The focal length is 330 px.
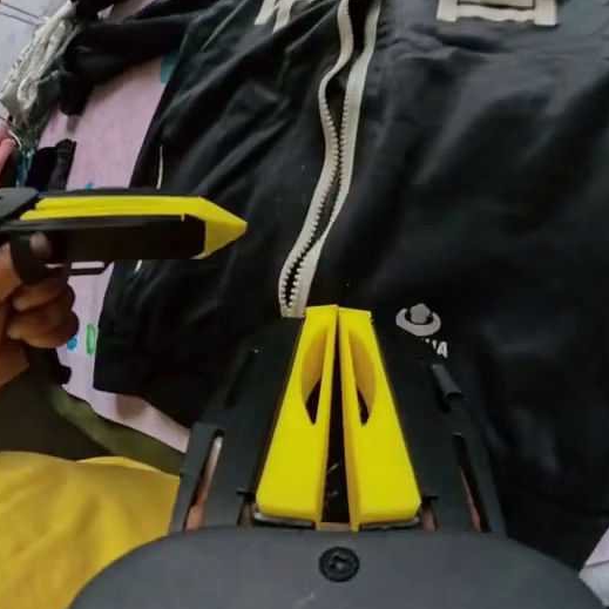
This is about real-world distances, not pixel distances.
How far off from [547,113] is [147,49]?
0.50m

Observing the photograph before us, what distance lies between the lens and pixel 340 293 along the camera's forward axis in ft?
0.60

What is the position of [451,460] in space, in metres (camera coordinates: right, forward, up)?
(0.032, 0.063, -0.034)

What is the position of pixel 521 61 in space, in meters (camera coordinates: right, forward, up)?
(0.133, 0.144, 0.155)

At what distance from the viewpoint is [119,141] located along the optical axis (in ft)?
1.26

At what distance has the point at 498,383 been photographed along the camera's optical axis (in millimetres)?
148

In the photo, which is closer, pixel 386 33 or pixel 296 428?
pixel 296 428

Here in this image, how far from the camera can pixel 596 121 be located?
0.11 m

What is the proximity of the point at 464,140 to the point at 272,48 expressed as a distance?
0.19 m

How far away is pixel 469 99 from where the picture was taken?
0.519ft

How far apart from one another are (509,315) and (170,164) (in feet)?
1.02

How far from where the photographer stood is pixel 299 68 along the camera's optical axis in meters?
0.22

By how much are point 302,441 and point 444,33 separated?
26.0cm

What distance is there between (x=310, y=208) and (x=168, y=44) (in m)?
0.38

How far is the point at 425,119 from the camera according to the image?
171mm

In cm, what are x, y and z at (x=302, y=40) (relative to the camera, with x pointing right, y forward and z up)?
(-0.6, 21.9, 21.6)

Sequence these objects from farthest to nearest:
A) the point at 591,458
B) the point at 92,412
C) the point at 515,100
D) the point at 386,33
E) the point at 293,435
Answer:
the point at 92,412 > the point at 386,33 > the point at 515,100 > the point at 591,458 > the point at 293,435

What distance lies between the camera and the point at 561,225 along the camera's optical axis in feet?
0.43

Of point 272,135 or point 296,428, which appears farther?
point 272,135

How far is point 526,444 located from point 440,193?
0.14m

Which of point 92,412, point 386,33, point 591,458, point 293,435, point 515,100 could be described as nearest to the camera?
point 293,435

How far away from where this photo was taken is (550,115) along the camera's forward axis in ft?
0.42

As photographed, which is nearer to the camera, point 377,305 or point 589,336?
point 589,336
